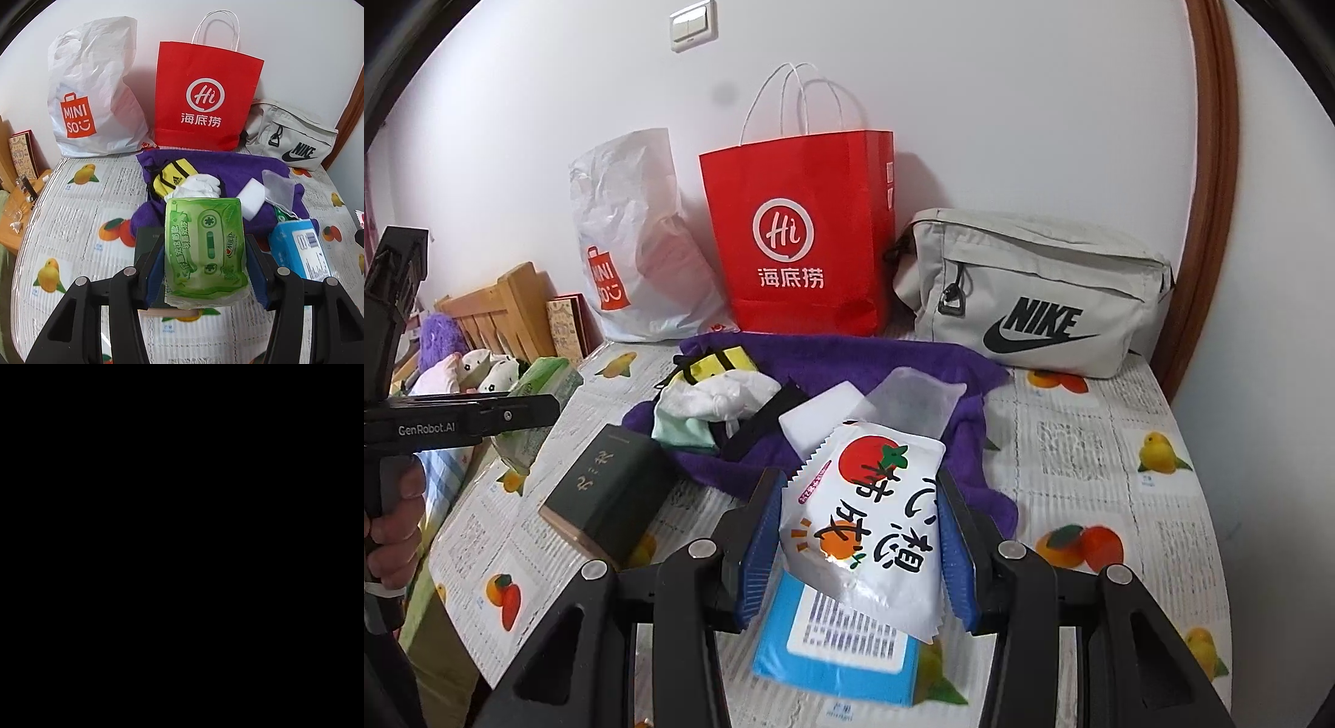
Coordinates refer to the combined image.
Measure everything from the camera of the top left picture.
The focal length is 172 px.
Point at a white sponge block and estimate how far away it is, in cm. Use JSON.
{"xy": [251, 199], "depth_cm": 32.9}
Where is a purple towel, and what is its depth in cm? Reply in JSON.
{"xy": [237, 168], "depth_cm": 42.6}
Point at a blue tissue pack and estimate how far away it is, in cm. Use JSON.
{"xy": [301, 249], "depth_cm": 25.0}
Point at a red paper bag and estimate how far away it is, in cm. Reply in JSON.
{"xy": [206, 98], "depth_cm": 34.6}
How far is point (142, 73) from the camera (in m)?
0.361
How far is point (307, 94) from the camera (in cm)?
45.4
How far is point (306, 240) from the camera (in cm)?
26.4
